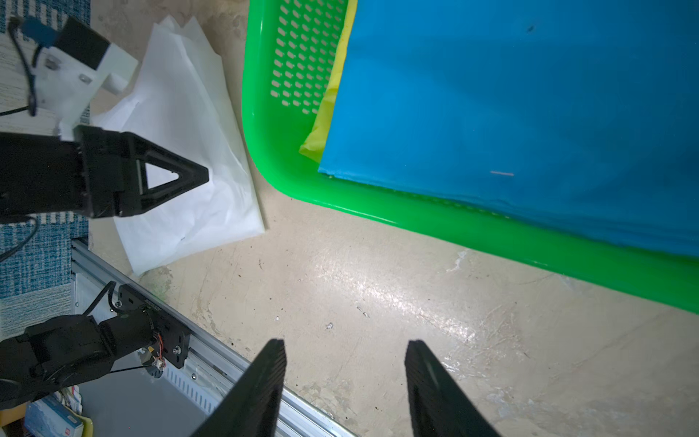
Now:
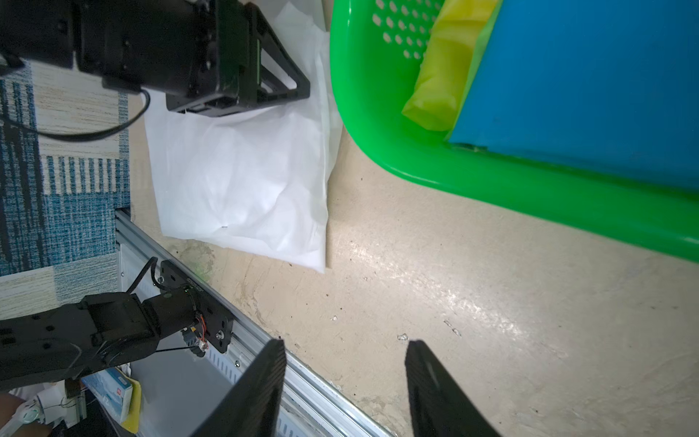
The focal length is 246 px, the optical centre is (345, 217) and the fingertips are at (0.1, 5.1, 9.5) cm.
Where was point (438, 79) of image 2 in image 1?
[320, 130]
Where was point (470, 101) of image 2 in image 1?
[326, 147]
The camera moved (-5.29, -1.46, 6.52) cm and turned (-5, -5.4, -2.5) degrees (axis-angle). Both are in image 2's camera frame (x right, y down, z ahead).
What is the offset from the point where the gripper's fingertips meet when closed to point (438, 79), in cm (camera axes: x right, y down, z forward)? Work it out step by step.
Match in image 1: (320, 130)
Lens distortion: small
Without the rotation = (320, 130) rotated by (5, 5.4, 2.5) degrees = (347, 105)
Parallax in x = 347 − 438 = -91 px
Pixels from centre = 347 − 345 = 2 px
Depth = (focal length × move right − pixels from centre × move ahead) / parallax = (246 × (-5.29) − 2 × 6.52) / (-91) = (-1301.34 − 13.04) / (-91) = -1314.38 / (-91) = 14.4 cm
Right of the camera ≈ 5.5 cm
Down from the camera ≈ -7.5 cm
Offset = (right, down, depth) − fingertips = (5.5, -7.5, 14.4) − (0.1, 5.1, 9.5) = (5.4, -12.6, 4.9) cm
Is that point where the fingertips would close? no
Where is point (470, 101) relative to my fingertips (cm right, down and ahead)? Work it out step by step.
Match in image 1: (326, 147)
Lens distortion: small
Without the rotation = (326, 147) rotated by (5, 5.4, 2.5) degrees = (353, 123)
Parallax in x = 353 − 470 = -117 px
Pixels from centre = 353 − 345 = 8 px
Depth = (focal length × move right − pixels from centre × move ahead) / parallax = (246 × (-5.29) − 8 × 6.52) / (-117) = (-1301.34 − 52.16) / (-117) = -1353.5 / (-117) = 11.6 cm
Right of the camera ≈ 6.0 cm
Down from the camera ≈ -5.1 cm
Offset = (right, down, depth) − fingertips = (6.0, -5.1, 11.6) − (0.1, 5.1, 9.5) = (5.9, -10.2, 2.1) cm
Is that point where the fingertips would close? no
